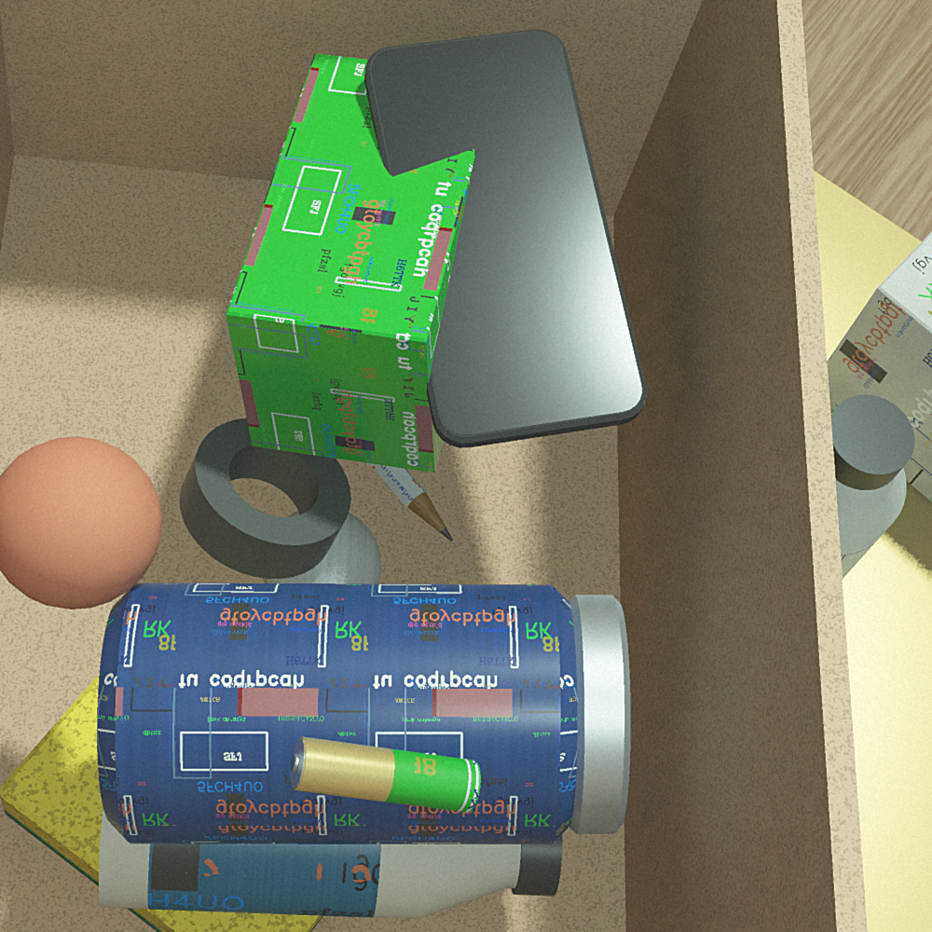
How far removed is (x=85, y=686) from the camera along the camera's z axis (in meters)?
0.678

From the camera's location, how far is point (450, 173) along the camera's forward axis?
0.629 metres

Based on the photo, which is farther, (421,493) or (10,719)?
(421,493)

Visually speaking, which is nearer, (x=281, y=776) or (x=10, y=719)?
(x=281, y=776)

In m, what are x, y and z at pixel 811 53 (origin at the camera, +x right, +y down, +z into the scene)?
(0.325, -0.388, 1.803)

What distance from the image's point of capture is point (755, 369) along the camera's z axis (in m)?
0.568

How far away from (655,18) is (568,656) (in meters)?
0.258

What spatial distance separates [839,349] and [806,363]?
224 mm

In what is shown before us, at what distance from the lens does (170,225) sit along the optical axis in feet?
2.505

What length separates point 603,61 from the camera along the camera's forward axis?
0.705 metres

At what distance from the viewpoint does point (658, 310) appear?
701 millimetres

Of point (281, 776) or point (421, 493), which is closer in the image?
point (281, 776)

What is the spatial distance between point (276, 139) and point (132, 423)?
0.127 metres

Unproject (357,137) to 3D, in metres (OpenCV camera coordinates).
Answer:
(-0.036, -0.109, 0.639)

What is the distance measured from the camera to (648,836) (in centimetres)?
65.1

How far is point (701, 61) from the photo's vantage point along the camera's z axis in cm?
66.7

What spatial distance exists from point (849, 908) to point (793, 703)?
0.063 m
